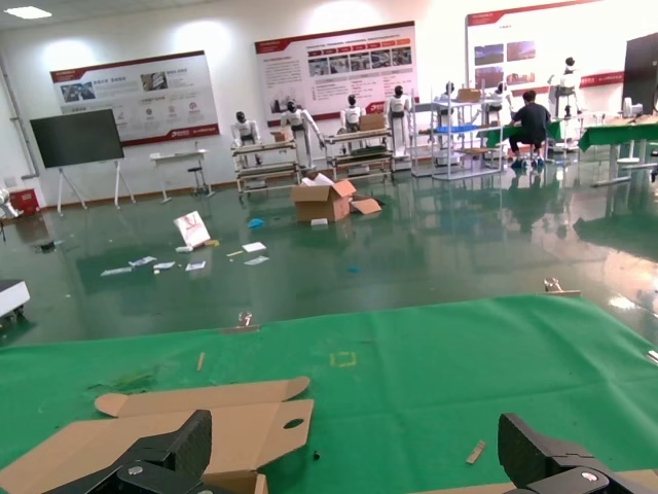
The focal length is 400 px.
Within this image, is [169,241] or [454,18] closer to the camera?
[169,241]

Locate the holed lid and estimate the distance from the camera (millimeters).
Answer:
(257, 432), 459 millimeters

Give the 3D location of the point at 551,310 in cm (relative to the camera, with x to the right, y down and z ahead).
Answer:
(37.5, 10.3, 68.0)

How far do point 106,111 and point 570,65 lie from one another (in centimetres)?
719.6

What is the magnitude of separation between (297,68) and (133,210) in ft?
11.543

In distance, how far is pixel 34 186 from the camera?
6524mm

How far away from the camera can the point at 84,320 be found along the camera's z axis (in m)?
2.877

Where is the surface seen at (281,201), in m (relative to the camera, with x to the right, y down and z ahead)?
(-0.726, -0.701, 5.865)

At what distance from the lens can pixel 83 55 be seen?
621.9 centimetres

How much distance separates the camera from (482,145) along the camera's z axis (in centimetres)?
625.2

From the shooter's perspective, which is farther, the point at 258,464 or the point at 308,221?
the point at 308,221

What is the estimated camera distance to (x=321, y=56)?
6.621 metres

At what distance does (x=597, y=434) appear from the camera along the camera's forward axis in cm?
42.7

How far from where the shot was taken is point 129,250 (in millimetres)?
4435

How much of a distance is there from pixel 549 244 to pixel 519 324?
3.153 meters

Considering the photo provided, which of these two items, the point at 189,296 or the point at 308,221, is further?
the point at 308,221

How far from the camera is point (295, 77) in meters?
6.691

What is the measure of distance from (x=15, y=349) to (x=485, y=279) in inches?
106.49
